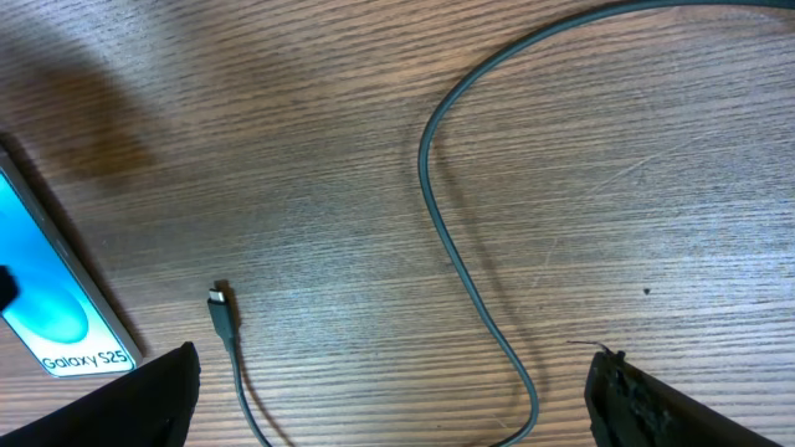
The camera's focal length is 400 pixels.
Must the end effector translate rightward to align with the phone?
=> No
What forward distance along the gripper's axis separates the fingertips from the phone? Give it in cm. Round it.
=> 11
